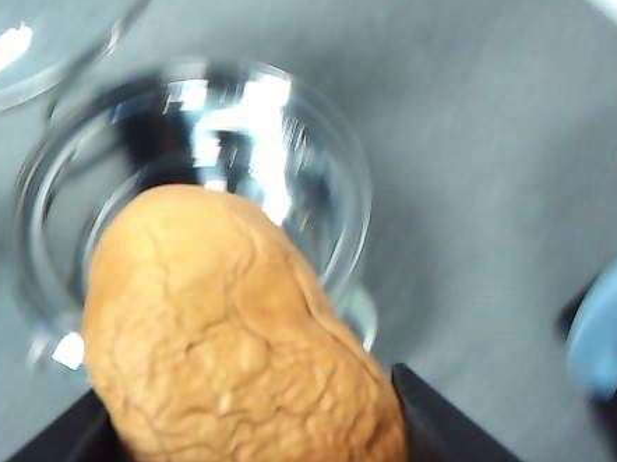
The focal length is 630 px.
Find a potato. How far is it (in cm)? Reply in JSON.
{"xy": [258, 422], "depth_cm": 9.1}
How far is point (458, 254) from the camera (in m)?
0.531
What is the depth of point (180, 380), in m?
0.093
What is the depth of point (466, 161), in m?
0.572
